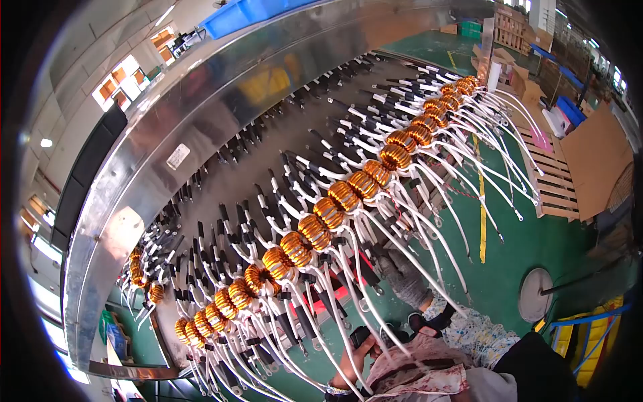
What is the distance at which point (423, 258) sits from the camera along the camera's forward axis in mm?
1144

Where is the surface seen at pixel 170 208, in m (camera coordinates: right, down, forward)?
(-0.653, 0.032, 0.634)

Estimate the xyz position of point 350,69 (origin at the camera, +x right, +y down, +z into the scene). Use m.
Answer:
(0.076, -0.593, 0.790)

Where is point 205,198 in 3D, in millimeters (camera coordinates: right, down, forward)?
(-462, -8, 643)

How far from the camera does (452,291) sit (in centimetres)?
105.7

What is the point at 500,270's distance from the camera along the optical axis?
3.218 ft

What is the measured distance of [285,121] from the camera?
30.32 inches

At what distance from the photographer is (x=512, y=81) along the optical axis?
1.651m

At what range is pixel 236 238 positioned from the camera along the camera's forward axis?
0.459 metres

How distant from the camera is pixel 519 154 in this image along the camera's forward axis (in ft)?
1.371

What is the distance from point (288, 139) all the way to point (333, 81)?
34.7 cm

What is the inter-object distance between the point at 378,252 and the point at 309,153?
0.331 m

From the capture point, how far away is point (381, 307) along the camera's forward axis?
1.123 m

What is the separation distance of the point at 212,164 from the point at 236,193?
0.227 meters

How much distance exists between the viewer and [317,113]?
2.284ft
